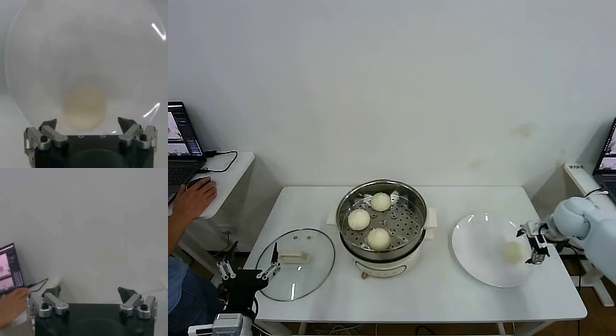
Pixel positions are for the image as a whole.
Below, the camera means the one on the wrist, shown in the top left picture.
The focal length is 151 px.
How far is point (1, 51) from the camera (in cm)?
25.2
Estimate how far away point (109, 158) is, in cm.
12.9
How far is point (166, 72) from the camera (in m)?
0.338
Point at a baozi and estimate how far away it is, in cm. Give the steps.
Pixel: (84, 106)
Edge pixels: (83, 130), (85, 88)
Size in the image = √((85 − 83)² + (130 − 88)²) = 42 px
True size ≈ 8.3 cm
Depth = focal length × true size / size in the image = 151 × 8.3 / 42 = 29.8 cm
